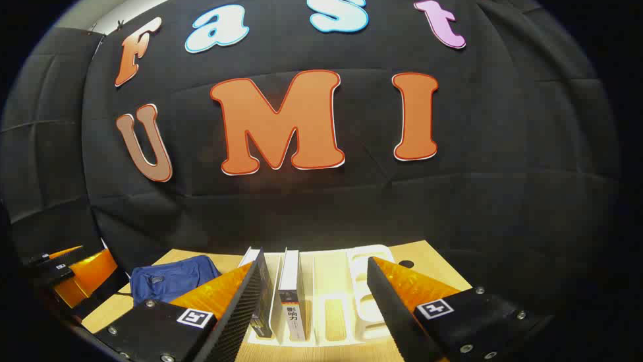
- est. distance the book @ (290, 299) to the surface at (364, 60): 0.65m
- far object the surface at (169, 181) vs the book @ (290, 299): The surface at (169, 181)
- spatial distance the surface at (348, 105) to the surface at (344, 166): 0.19m
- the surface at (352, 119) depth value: 0.54m
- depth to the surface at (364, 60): 0.49m
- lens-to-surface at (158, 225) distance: 0.61m
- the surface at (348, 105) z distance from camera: 0.53m
